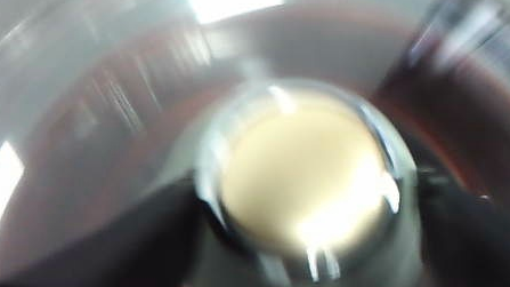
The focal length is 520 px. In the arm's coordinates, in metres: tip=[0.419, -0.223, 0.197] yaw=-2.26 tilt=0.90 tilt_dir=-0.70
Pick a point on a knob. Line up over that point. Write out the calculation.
Knob: pixel (302, 180)
Spot straight below the gripper: (310, 182)
Error right in the picture ~ -0.002 m
Error up in the picture ~ -0.003 m
Picture right, in the arm's axes = (cos(yaw), sin(yaw)) = (cos(-2.26), sin(-2.26)) = (-0.636, -0.772)
Picture up, in the arm's axes = (-sin(yaw), cos(yaw)) = (0.772, -0.636)
Move = error right * picture right + error up * picture up = -0.002 * (-0.636, -0.772) + (-0.003) * (0.772, -0.636) = (-0.001, 0.003) m
New position = tip + move = (0.419, -0.223) + (-0.001, 0.003) = (0.418, -0.220) m
Distance to move = sqrt((-0.001)**2 + 0.003**2) = 0.003 m
Lined up to begin with (within 0.02 m)? 0.003 < 0.02, so yes
